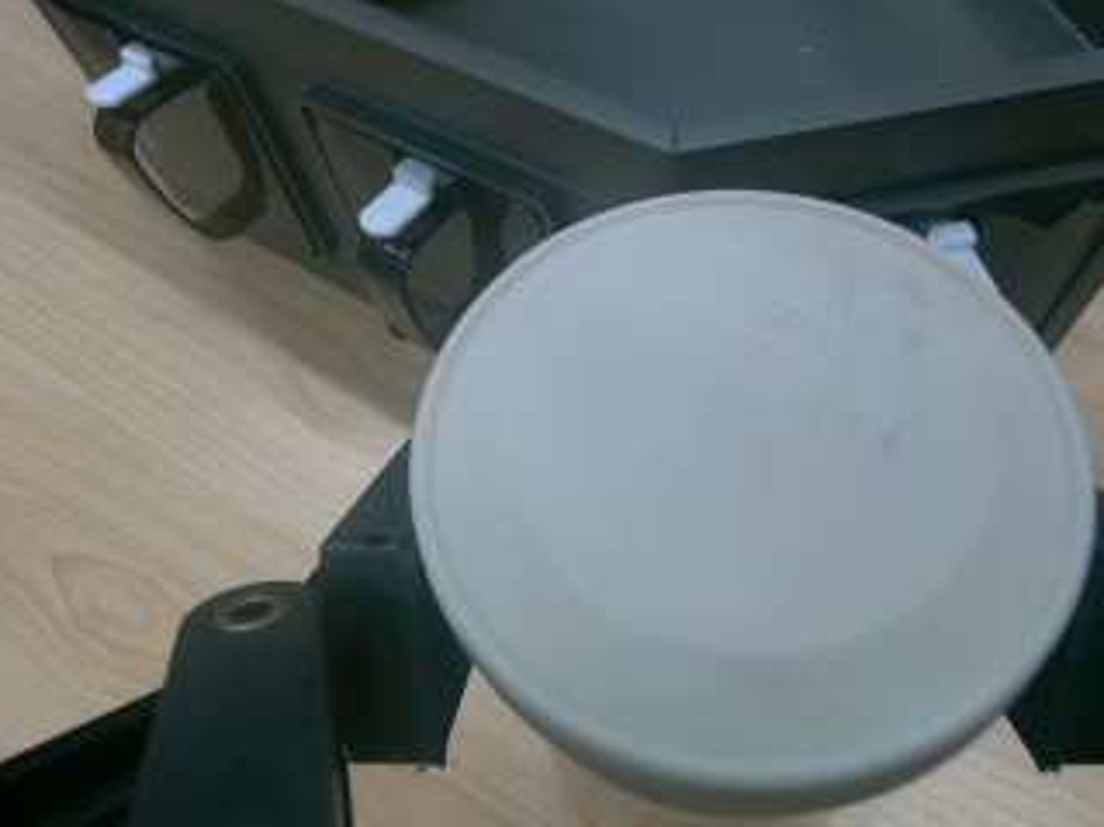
Query: Does the white lid seen at (756, 493) fit in 44 mm of space side to side?
(a) No
(b) Yes
Result: (a) No
Query: What is the depth value of the white lid seen at (756, 493)?
(a) 36 mm
(b) 69 mm
(c) 19 mm
(d) 10 mm
Result: (b) 69 mm
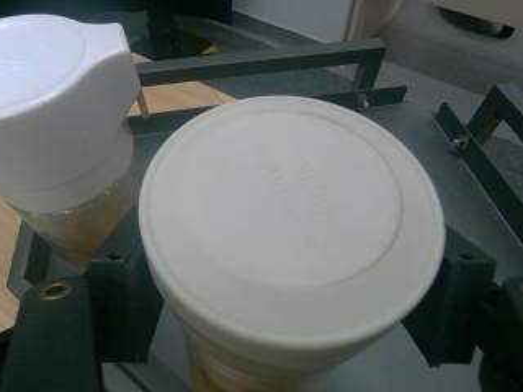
Query: What is the depth value of the white lid seen at (291, 218)?
(a) 42 mm
(b) 65 mm
Result: (b) 65 mm
